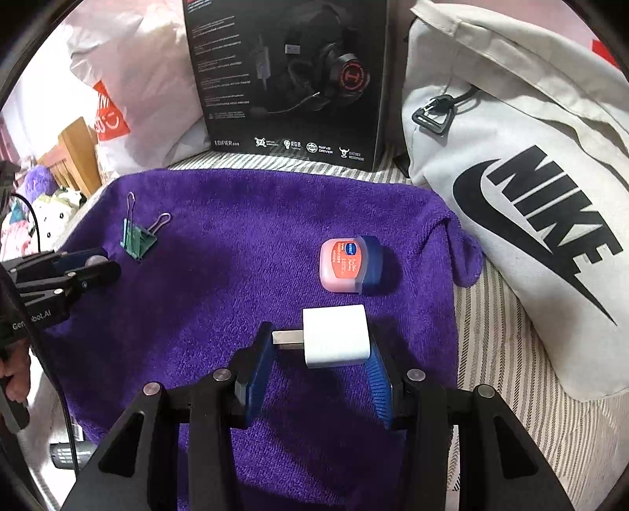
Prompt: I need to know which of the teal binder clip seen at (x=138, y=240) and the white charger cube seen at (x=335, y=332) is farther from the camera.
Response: The teal binder clip

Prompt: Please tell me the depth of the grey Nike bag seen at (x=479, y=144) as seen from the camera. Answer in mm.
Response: 119 mm

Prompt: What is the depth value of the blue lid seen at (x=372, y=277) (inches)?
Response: 5.0 in

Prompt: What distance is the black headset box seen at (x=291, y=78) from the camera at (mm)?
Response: 170 mm

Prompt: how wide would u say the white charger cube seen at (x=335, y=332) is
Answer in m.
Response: 0.028 m

